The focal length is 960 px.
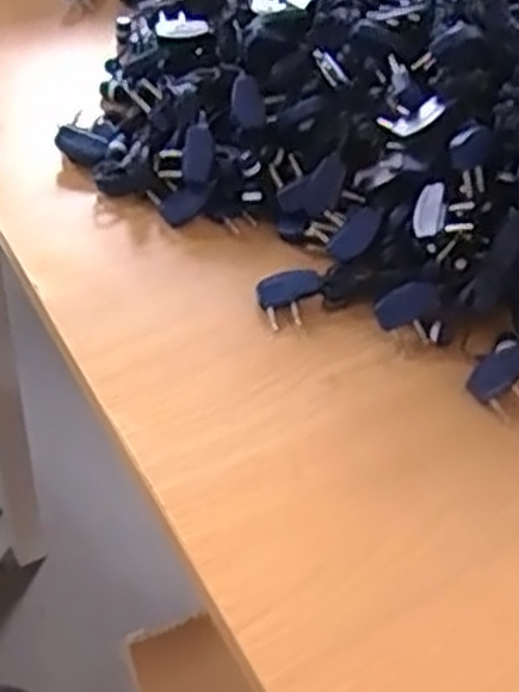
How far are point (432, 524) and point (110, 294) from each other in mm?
218

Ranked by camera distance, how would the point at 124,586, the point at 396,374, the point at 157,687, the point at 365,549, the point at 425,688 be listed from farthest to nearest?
the point at 124,586
the point at 157,687
the point at 396,374
the point at 365,549
the point at 425,688

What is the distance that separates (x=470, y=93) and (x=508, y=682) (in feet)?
1.03

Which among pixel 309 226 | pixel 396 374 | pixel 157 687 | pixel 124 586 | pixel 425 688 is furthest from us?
pixel 124 586

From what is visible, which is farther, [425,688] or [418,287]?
[418,287]

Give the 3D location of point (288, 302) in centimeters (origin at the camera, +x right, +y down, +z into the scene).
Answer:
(1.6, -2.4, 54.2)

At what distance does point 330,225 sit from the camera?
0.57 meters

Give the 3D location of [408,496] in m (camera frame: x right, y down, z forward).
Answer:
(0.072, 0.073, 0.473)

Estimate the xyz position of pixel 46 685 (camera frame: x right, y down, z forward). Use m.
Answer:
(-0.277, 0.443, 1.228)

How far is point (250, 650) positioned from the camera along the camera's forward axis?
41.2 cm

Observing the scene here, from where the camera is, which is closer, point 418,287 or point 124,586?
point 418,287

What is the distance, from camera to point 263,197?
58.7 cm

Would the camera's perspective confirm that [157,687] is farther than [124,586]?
No

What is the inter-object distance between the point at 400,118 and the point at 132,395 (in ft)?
0.71

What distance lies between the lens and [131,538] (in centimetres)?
130.9

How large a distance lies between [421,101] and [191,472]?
0.24m

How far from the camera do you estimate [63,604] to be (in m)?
1.28

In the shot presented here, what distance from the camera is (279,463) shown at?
0.47 meters

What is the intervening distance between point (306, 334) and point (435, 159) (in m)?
0.12

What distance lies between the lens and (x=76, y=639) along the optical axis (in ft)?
4.13

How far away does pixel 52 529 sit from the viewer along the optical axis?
4.314 feet

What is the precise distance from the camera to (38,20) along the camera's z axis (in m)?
0.76

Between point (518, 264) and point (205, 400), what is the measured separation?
0.18 meters
